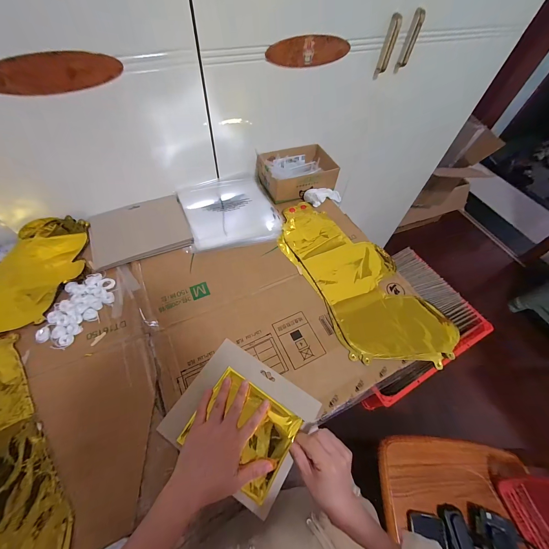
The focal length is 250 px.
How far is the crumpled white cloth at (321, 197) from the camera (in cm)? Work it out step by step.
Edges: (303, 200), (339, 193)
True size ~ 9.6 cm
Apparent size = sqrt((339 - 303)**2 + (200 - 193)**2) = 37 px
Depth = focal length * true size / apparent size = 250 * 9.6 / 37 = 64.9 cm
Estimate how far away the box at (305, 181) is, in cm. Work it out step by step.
Edges: (258, 181), (338, 166)
True size ~ 21.8 cm
Apparent size = sqrt((338 - 258)**2 + (181 - 166)**2) = 81 px
Depth = focal length * true size / apparent size = 250 * 21.8 / 81 = 67.3 cm
